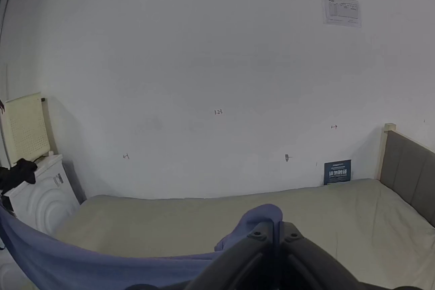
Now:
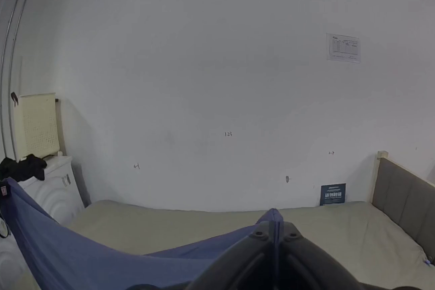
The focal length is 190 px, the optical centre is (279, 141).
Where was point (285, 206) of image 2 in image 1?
[286, 187]
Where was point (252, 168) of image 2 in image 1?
[247, 148]
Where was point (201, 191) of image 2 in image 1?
[194, 178]
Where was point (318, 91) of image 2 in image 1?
[316, 59]
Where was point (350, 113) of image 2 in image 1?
[352, 83]
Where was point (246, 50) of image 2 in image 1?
[232, 19]
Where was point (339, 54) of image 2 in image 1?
[337, 17]
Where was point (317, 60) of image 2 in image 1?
[313, 25]
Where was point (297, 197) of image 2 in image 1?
[299, 178]
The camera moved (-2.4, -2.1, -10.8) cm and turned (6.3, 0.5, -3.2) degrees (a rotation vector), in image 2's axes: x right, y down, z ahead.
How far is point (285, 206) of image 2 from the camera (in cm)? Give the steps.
In image 1: (286, 187)
Lens distortion: small
With the camera's turn undone = (286, 187) rotated by (-6.3, -0.5, 3.2) degrees = (281, 210)
Shift in x = 281 - 285 = -4 px, too small to triangulate
Depth by eye ≈ 116.8 cm
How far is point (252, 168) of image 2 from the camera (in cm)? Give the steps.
In image 1: (247, 148)
Lens distortion: small
With the camera's turn undone = (247, 148) rotated by (-6.3, -0.5, 3.2) degrees = (244, 167)
Shift in x = 244 - 252 = -8 px, too small to triangulate
Depth by eye ≈ 108.8 cm
